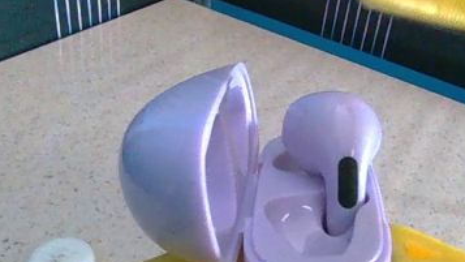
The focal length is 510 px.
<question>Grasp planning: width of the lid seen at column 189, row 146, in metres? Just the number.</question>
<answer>0.023</answer>
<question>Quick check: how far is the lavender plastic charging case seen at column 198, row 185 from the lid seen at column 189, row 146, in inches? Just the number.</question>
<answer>0.2</answer>
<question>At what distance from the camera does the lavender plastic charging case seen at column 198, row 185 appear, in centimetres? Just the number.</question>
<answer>7.2</answer>
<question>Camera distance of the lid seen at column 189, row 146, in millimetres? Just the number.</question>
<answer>74</answer>
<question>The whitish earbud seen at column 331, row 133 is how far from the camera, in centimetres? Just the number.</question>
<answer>8.9</answer>
